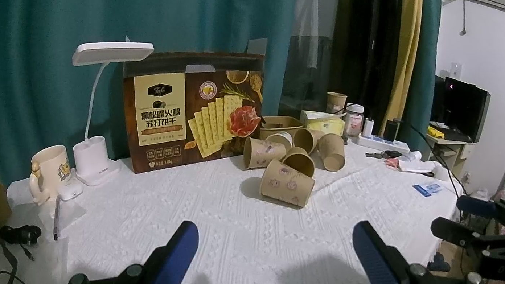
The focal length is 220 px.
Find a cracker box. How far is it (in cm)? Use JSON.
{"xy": [191, 107], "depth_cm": 44.7}
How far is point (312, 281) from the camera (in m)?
0.257
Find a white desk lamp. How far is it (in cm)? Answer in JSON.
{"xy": [94, 168], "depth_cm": 38.0}
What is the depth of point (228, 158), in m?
0.547
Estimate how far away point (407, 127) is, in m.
1.067
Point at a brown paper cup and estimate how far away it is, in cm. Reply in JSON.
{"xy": [282, 183], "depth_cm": 37.7}
